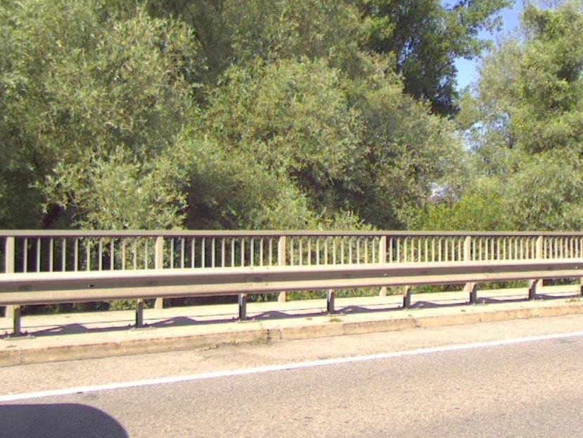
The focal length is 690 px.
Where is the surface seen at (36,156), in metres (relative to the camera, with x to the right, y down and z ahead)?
(-5.29, -1.24, 13.98)

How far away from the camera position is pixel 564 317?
10.3 m

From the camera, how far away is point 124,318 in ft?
26.8

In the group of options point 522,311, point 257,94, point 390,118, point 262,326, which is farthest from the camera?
point 390,118

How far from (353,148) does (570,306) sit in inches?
415

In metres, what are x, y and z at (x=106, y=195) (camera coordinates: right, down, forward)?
(-2.87, -0.35, 10.51)

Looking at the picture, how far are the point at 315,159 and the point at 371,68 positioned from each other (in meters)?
12.2

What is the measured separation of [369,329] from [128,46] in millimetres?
6286

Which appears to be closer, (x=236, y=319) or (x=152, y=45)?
(x=236, y=319)

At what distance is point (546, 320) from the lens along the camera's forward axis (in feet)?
33.1

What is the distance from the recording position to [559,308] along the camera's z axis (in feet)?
35.6

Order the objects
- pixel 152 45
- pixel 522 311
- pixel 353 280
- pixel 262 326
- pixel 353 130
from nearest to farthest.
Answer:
pixel 262 326
pixel 353 280
pixel 522 311
pixel 152 45
pixel 353 130

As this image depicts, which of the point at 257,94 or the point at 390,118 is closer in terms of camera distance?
the point at 257,94

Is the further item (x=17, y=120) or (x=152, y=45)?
(x=17, y=120)

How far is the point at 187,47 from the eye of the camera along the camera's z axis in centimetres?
1245

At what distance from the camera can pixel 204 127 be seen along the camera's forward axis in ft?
64.2

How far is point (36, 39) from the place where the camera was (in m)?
11.8

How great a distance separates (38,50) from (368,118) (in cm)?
1243

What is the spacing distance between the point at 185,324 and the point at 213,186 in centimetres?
918

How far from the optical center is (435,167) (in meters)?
24.6

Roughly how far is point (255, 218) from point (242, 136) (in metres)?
2.92

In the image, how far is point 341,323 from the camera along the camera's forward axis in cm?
858

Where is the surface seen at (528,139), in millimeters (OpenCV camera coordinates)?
(9898, -3208, 29595)
